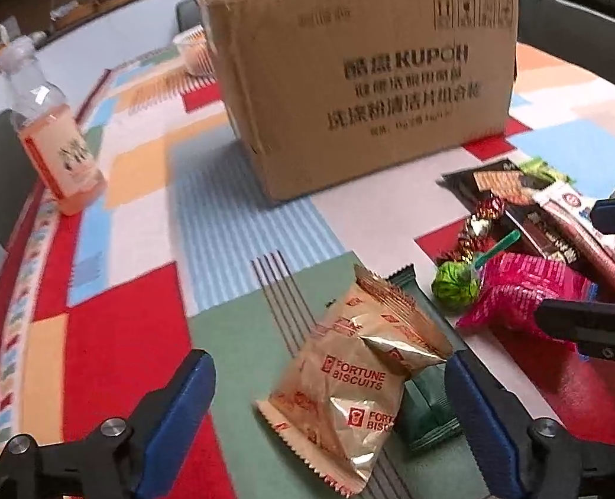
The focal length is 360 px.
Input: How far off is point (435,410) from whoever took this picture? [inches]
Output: Around 5.5 inches
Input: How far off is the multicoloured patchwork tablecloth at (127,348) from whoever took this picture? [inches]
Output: Around 7.8 inches
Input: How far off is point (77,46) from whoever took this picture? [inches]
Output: Around 56.2 inches
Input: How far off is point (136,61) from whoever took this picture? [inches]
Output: Around 37.3 inches
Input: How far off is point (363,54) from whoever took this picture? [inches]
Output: Around 8.1 inches
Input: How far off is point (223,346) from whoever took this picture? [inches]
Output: Around 7.5 inches
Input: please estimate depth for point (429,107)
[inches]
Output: Around 9.8 inches
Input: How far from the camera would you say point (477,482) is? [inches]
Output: Around 4.6 inches
